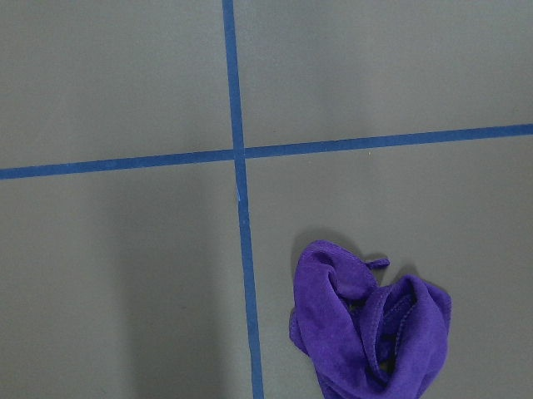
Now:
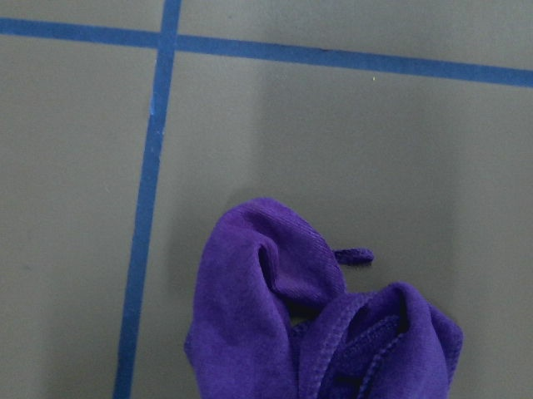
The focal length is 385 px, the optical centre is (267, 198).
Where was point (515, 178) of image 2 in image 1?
[467, 196]
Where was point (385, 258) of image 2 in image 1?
[397, 260]
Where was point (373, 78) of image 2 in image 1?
[369, 153]
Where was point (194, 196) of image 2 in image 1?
[275, 245]
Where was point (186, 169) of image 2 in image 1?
[267, 230]
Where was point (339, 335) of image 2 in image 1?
[380, 312]
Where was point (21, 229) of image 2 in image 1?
[175, 285]
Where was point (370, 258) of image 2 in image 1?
[387, 264]
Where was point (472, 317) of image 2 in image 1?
[456, 286]
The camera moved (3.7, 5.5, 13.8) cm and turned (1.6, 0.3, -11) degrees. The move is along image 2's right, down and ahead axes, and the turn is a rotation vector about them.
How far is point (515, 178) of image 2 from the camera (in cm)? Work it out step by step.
Match in image 1: (467, 196)
Lens distortion: small
Without the rotation = (467, 196) rotated by (-1.6, -0.3, 11) degrees = (460, 245)
Disparity in y = 245 - 178 = 67 px
Pixels from centre = 245 - 198 = 47 px
Depth = (focal length × move down - pixels from centre × move ahead) / disparity = (385 × 5.5 - 47 × 13.8) / 67 = (2117.5 - 648.6) / 67 = 1468.9 / 67 = 21.9 cm
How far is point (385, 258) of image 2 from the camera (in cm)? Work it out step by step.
Match in image 1: (397, 260)
Lens distortion: small
Without the rotation = (397, 260) rotated by (-1.6, -0.3, 11) degrees = (380, 295)
Disparity in y = 295 - 258 = 37 px
Pixels from centre = 295 - 198 = 97 px
Depth = (focal length × move down - pixels from centre × move ahead) / disparity = (385 × 5.5 - 97 × 13.8) / 37 = (2117.5 - 1338.6) / 37 = 778.9 / 37 = 21.1 cm
